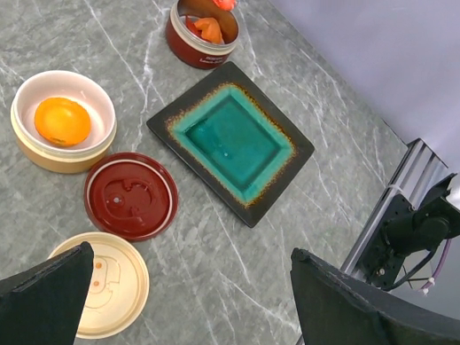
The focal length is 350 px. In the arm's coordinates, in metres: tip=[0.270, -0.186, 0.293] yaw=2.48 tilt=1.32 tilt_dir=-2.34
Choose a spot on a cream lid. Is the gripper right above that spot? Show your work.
Cream lid: pixel (113, 286)
Spot straight below the gripper: (107, 320)
Offset right in the image ≈ 0.003 m
Offset up in the image ≈ 0.037 m
Image right, in the arm's axes = (cos(yaw), sin(yaw)) = (cos(2.48), sin(2.48)) = (-0.789, 0.614)
Image up, in the arm's axes = (-sin(yaw), cos(yaw)) = (-0.614, -0.789)
Move = offset right · image right + offset up · image up = 0.003 · (-0.789, 0.614) + 0.037 · (-0.614, -0.789) = (-0.025, -0.027) m
Target = tip + move = (0.270, -0.186) + (-0.025, -0.027) = (0.245, -0.213) m
Distance to move = √((-0.025)² + (-0.027)²) = 0.037 m
Lined up (within 0.02 m)? 0.037 ≥ 0.02, so no
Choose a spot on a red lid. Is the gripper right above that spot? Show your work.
Red lid: pixel (130, 195)
Spot straight below the gripper: (107, 320)
Offset right in the image ≈ 0.010 m
Offset up in the image ≈ 0.156 m
Image right, in the arm's axes = (cos(yaw), sin(yaw)) = (cos(2.48), sin(2.48)) = (-0.789, 0.614)
Image up, in the arm's axes = (-sin(yaw), cos(yaw)) = (-0.614, -0.789)
Move = offset right · image right + offset up · image up = 0.010 · (-0.789, 0.614) + 0.156 · (-0.614, -0.789) = (-0.104, -0.117) m
Target = tip + move = (0.270, -0.186) + (-0.104, -0.117) = (0.166, -0.303) m
Distance to move = √((-0.104)² + (-0.117)²) = 0.157 m
Lined up (within 0.02 m)? 0.157 ≥ 0.02, so no
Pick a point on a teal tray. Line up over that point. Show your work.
Teal tray: pixel (230, 140)
Spot straight below the gripper: (107, 320)
Offset right in the image ≈ 0.151 m
Offset up in the image ≈ 0.275 m
Image right, in the arm's axes = (cos(yaw), sin(yaw)) = (cos(2.48), sin(2.48)) = (-0.789, 0.614)
Image up, in the arm's axes = (-sin(yaw), cos(yaw)) = (-0.614, -0.789)
Move = offset right · image right + offset up · image up = 0.151 · (-0.789, 0.614) + 0.275 · (-0.614, -0.789) = (-0.288, -0.124) m
Target = tip + move = (0.270, -0.186) + (-0.288, -0.124) = (-0.018, -0.310) m
Distance to move = √((-0.288)² + (-0.124)²) = 0.314 m
Already lined up (within 0.02 m)? 0.314 ≥ 0.02, so no
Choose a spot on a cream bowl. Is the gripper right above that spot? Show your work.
Cream bowl: pixel (24, 140)
Spot straight below the gripper: (107, 320)
Offset right in the image ≈ -0.117 m
Offset up in the image ≈ 0.179 m
Image right, in the arm's axes = (cos(yaw), sin(yaw)) = (cos(2.48), sin(2.48)) = (-0.789, 0.614)
Image up, in the arm's axes = (-sin(yaw), cos(yaw)) = (-0.614, -0.789)
Move = offset right · image right + offset up · image up = -0.117 · (-0.789, 0.614) + 0.179 · (-0.614, -0.789) = (-0.018, -0.213) m
Target = tip + move = (0.270, -0.186) + (-0.018, -0.213) = (0.252, -0.399) m
Distance to move = √((-0.018)² + (-0.213)²) = 0.214 m
Lined up (within 0.02 m)? 0.214 ≥ 0.02, so no
